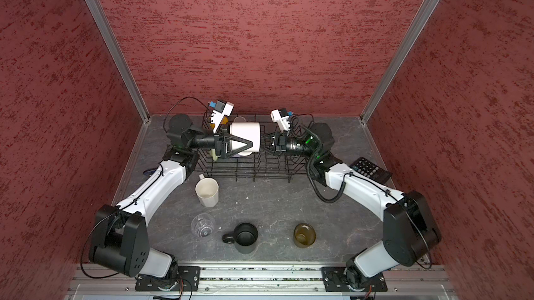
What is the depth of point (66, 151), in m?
0.719
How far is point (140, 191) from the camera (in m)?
0.495
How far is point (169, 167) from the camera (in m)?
0.576
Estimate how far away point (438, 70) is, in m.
0.816
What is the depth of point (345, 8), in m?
0.851
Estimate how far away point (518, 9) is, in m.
0.580
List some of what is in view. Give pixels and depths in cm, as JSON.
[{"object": "clear glass cup", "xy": [202, 225], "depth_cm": 86.0}, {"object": "cream white mug", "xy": [207, 189], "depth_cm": 90.8}, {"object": "aluminium rail frame", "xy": [416, 298], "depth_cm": 76.0}, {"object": "olive green glass cup", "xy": [304, 235], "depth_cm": 84.3}, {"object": "black mug", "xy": [245, 234], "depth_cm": 83.4}]
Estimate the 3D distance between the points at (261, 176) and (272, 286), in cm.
40.9
